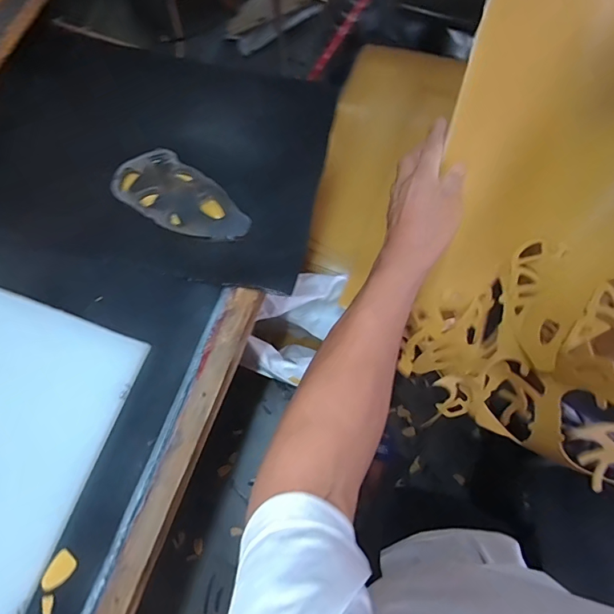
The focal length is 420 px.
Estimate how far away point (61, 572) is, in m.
0.532
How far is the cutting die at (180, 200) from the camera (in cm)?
66.0
